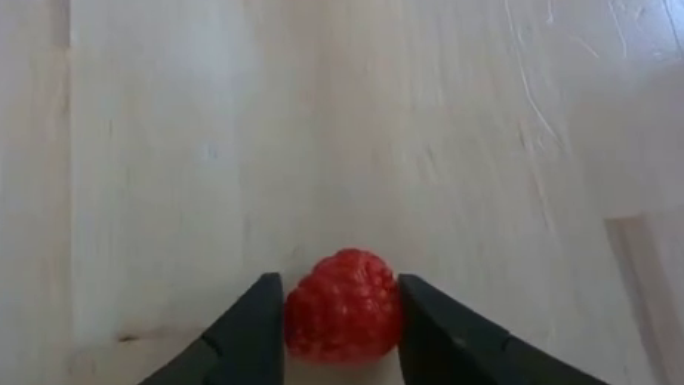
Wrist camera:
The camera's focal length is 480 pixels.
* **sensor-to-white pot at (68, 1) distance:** Not in frame.
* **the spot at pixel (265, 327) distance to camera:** 7.7 centimeters.
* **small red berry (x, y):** (341, 308)
